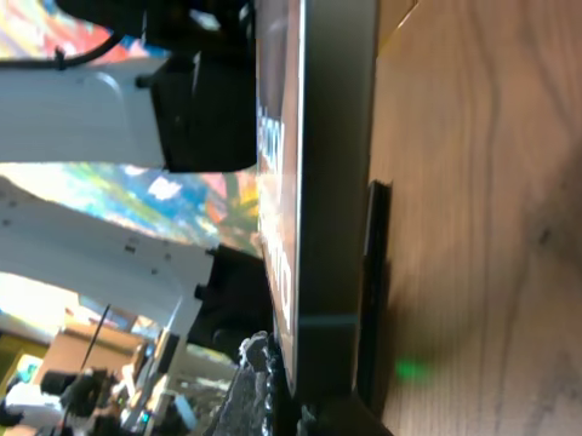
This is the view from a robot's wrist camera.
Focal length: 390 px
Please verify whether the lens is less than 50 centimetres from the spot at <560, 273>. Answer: Yes.
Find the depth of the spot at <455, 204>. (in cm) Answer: Its depth is about 34.9 centimetres.
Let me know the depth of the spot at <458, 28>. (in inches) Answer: Maybe 18.5 inches.
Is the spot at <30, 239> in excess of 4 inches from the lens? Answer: Yes.
